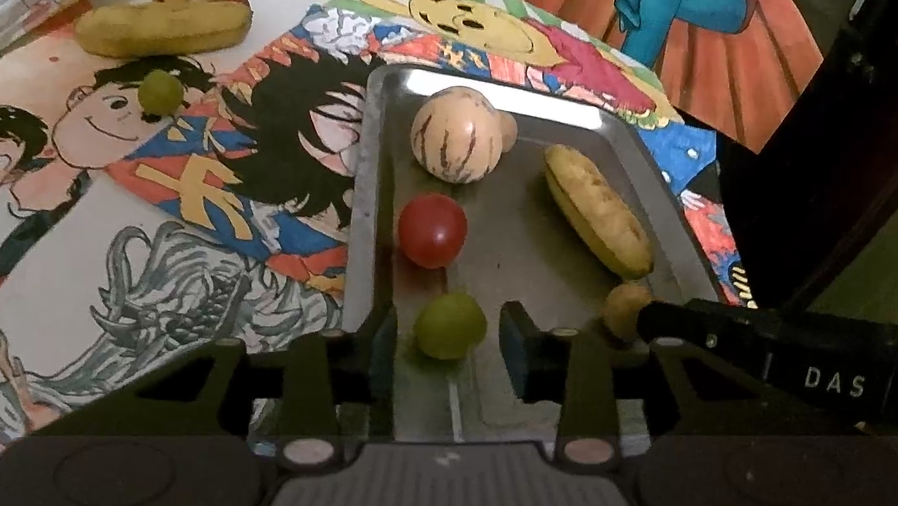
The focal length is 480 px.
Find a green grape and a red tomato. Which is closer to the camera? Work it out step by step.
Green grape: pixel (449, 325), depth ≈ 16.4 cm
Red tomato: pixel (432, 231), depth ≈ 19.7 cm
Compare the depths: 16.4 < 19.7
Closer to the camera: green grape
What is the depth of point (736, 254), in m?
0.303
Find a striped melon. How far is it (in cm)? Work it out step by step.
Pixel: (458, 135)
Edge pixels: (421, 107), (496, 164)
Apparent span = √((496 − 421)² + (164 − 107)²) = 94 px
Actual span ≈ 4.9 cm
Depth = focal length × actual span / apparent span = 480 × 4.9 / 94 = 25.0 cm
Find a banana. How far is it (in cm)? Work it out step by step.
Pixel: (596, 209)
Edge pixels: (574, 230), (619, 194)
Apparent span = √((619 − 574)² + (230 − 194)²) = 58 px
Actual span ≈ 3.0 cm
Depth = focal length × actual span / apparent span = 480 × 3.0 / 58 = 24.8 cm
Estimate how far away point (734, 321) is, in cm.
13.6
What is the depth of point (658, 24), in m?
0.717
